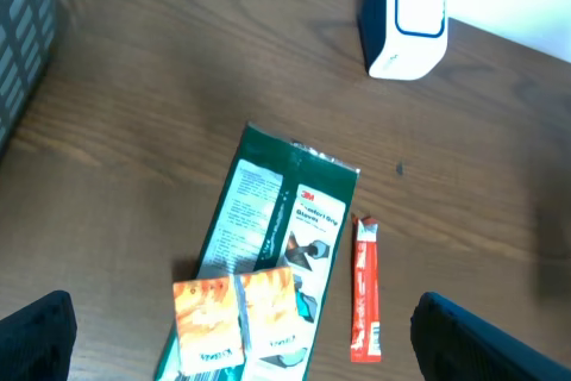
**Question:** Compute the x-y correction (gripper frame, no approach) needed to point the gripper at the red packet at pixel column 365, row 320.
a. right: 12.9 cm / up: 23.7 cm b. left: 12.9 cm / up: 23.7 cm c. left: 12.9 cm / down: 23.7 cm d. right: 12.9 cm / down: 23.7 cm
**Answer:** d

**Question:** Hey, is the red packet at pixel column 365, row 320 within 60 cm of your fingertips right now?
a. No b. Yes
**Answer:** b

